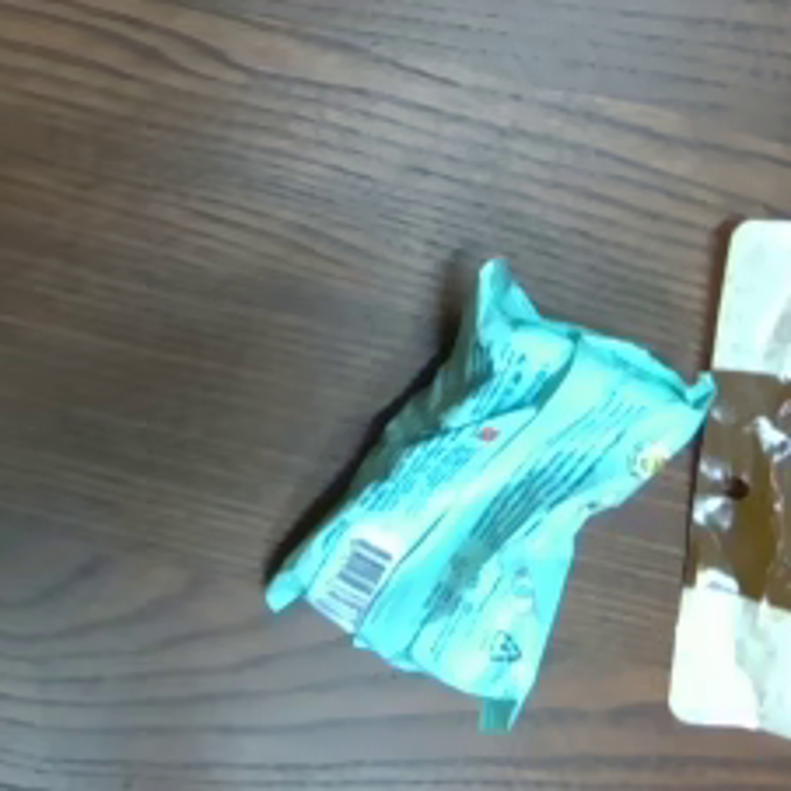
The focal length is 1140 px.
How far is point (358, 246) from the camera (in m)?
0.33
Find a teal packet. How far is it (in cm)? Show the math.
Position in the image: (558, 414)
Endpoints: (387, 659), (592, 334)
Apparent span = √((592 - 387)² + (659 - 334)²) = 384 px
Actual span ≈ 11.1 cm
Distance from the camera = focal length · actual span / apparent span = 1140 · 11.1 / 384 = 33.0 cm
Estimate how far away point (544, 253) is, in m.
0.33
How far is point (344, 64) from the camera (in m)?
0.33
